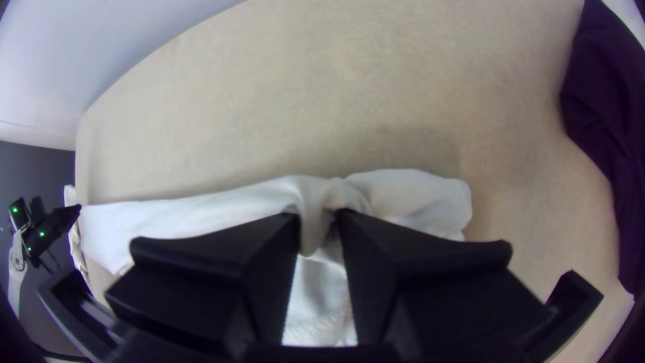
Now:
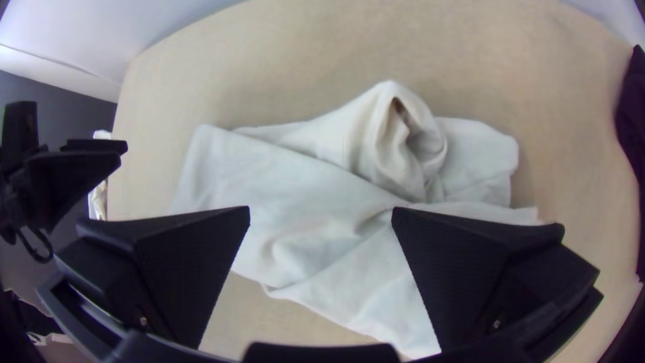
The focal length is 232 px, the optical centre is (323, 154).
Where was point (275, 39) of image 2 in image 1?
[151, 103]
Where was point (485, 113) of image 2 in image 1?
[316, 155]
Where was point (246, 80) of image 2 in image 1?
[137, 146]
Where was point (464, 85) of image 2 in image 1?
[290, 124]
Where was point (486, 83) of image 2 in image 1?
[318, 114]
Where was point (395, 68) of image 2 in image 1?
[224, 121]
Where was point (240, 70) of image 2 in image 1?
[134, 136]
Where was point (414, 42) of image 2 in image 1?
[241, 84]
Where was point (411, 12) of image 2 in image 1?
[243, 47]
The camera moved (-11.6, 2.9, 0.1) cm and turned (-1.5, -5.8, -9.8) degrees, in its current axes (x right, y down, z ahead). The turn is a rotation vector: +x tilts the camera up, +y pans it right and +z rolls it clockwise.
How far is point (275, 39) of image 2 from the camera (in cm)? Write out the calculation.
In image 1: (151, 103)
Lens distortion: too large to triangulate
Estimated depth ≈ 22.9 cm
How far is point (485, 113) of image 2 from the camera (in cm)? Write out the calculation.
In image 1: (316, 155)
Lens distortion: too large to triangulate
Estimated depth ≈ 14.6 cm
